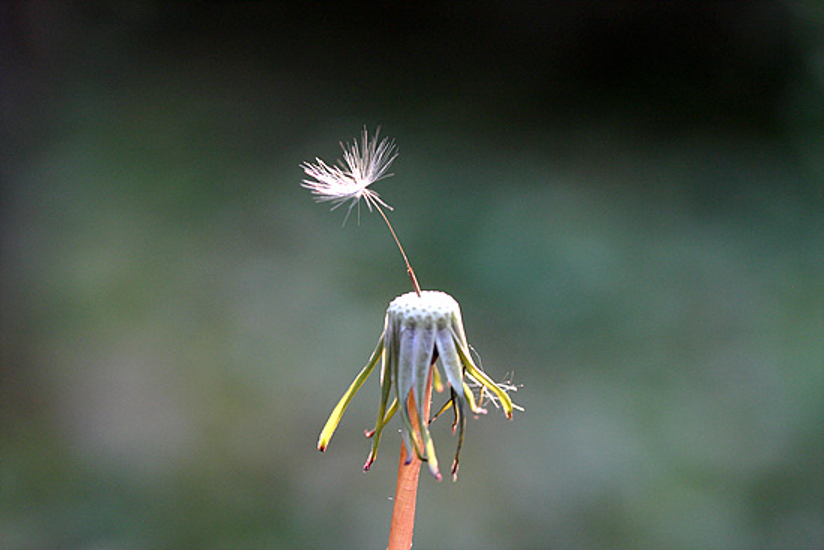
Would a 2 centimetres slot accommodate the single dandelion seed located at (357, 182) widthwise?
Options: No | Yes

Yes

Check which of the dried flower head located at (411, 372) and the single dandelion seed located at (357, 182) is farther from the camera.
Options: the single dandelion seed | the dried flower head

the single dandelion seed

How long is the curled sepal located at (348, 397), as best you can tell (cm)?

1 centimetre

narrower than 2.5 centimetres, the dried flower head located at (411, 372)?
Options: No | Yes

Yes

